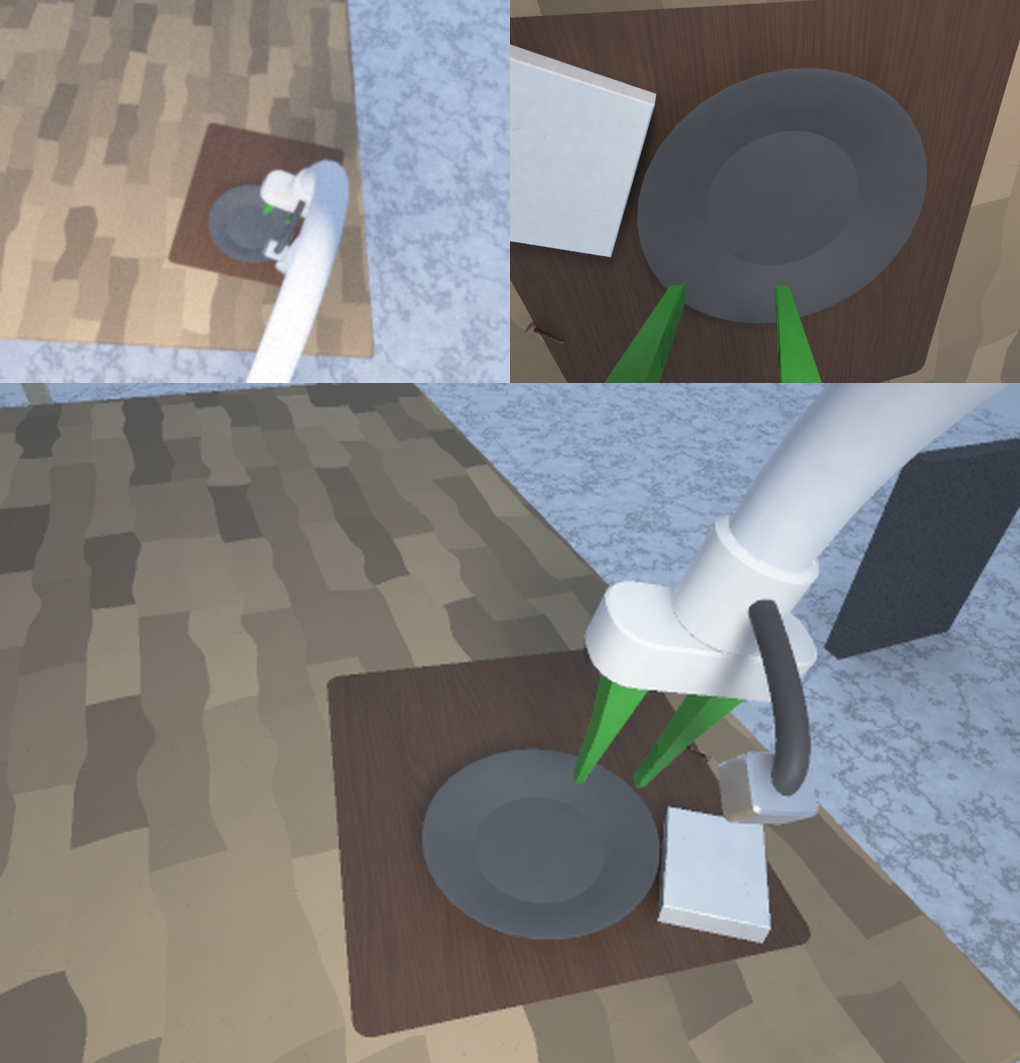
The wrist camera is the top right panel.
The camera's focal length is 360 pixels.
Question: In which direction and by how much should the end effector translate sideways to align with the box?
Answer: left: 84 millimeters

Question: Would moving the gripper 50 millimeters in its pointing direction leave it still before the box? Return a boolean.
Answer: false

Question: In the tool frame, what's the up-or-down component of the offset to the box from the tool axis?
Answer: up: 61 millimeters

